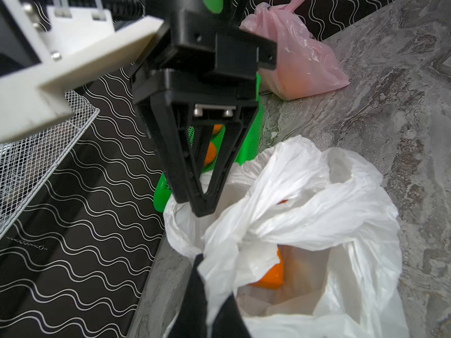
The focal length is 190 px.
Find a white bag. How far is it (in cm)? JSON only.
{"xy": [339, 213], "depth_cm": 12.1}
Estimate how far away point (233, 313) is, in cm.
6.1
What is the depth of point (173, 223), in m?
0.143
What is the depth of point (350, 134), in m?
0.340
